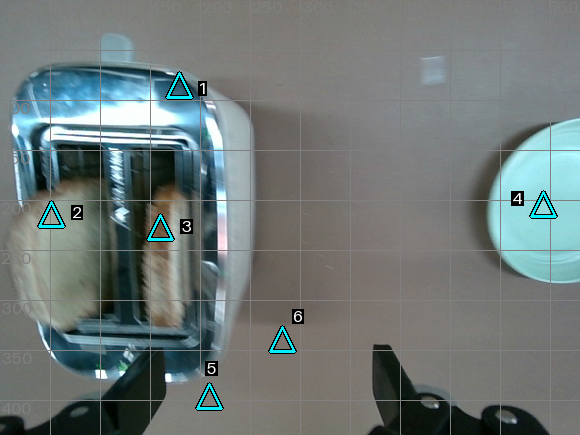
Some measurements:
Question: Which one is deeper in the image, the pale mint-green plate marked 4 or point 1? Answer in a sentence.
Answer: From the camera's viewpoint, the farther of point 1 and the pale mint-green plate marked 4 is the pale mint-green plate marked 4.

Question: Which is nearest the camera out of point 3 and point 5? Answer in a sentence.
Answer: Of point 3 and point 5, the shallower in depth is point 3.

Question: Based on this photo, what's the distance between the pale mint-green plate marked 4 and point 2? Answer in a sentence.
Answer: The pale mint-green plate marked 4 and point 2 are 504 mm apart.

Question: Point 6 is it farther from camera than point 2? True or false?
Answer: True

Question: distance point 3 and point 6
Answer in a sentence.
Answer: As the crow flies, point 3 to point 6 is 304 mm.

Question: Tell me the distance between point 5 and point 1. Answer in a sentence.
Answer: The segment joining point 5 and point 1 has a length of 435 mm.

